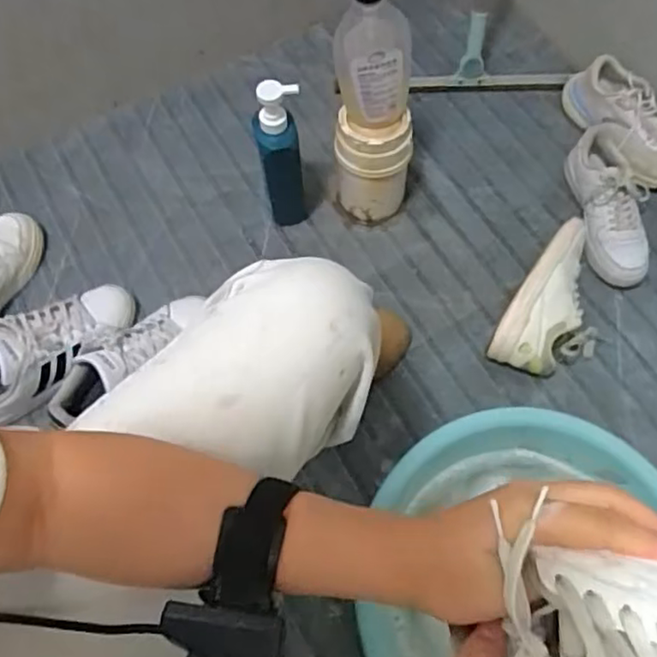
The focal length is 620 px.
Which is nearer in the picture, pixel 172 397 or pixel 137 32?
pixel 172 397

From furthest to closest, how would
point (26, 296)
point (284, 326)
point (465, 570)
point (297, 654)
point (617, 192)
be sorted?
point (26, 296) > point (617, 192) > point (297, 654) > point (284, 326) > point (465, 570)

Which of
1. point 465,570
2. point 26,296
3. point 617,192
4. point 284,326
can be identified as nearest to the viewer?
point 465,570

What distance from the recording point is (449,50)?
1020mm

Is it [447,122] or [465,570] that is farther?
[447,122]

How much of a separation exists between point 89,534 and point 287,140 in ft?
1.797

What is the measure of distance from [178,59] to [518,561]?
919 mm

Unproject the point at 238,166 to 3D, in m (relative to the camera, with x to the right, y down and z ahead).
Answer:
(-0.140, -0.254, 0.956)

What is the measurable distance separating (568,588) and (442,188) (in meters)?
0.746

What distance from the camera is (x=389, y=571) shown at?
0.336 metres

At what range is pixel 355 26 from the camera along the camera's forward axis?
0.686 metres

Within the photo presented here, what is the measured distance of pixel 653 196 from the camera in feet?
2.953

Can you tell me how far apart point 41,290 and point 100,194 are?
17.1cm

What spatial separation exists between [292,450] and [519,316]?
471 mm

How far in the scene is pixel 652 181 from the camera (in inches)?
35.15

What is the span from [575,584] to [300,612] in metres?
0.516

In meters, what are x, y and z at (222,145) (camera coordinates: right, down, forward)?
(-0.169, -0.294, 0.976)

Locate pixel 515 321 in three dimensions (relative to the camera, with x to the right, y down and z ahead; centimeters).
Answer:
(23.9, -1.0, 78.1)

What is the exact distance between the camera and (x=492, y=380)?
2.717ft

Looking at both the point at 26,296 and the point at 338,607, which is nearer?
the point at 338,607

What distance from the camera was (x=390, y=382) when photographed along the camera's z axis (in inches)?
33.44

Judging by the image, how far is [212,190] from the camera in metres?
0.946

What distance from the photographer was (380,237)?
903 mm
